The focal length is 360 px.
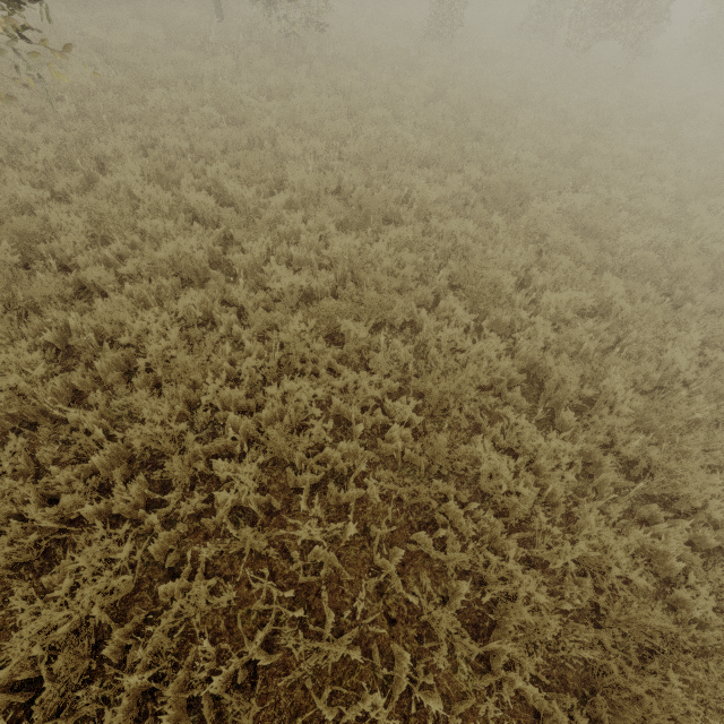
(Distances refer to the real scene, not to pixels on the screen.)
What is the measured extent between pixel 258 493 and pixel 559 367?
3.68 m

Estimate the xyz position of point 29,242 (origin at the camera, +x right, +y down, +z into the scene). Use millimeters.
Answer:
(-4636, -1666, 5055)

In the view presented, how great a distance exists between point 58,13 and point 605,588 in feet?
61.0

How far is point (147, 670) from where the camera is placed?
279cm

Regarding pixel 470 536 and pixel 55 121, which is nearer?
pixel 470 536

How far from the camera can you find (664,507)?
411 centimetres

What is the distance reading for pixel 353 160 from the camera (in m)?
7.93

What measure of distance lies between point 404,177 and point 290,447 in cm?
616

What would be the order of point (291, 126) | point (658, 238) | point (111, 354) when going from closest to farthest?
point (111, 354), point (658, 238), point (291, 126)

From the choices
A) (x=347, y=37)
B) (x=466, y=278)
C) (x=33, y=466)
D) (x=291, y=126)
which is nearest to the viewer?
(x=33, y=466)

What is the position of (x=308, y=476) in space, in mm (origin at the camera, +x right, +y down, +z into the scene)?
(-523, 1118, 3525)

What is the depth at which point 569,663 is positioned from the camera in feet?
10.3

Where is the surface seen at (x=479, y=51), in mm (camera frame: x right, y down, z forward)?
(4493, -11916, 13891)

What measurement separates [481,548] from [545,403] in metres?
2.24

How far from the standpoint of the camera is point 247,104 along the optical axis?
903 centimetres

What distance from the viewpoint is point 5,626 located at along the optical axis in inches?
114

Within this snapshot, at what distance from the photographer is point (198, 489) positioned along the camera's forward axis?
12.1 ft

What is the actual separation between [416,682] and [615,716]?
1.58 meters

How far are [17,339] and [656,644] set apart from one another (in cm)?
708

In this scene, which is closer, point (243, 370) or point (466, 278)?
point (243, 370)

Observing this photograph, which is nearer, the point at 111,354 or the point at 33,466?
the point at 33,466

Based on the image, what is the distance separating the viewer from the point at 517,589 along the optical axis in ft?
10.3

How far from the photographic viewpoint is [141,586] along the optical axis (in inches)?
124
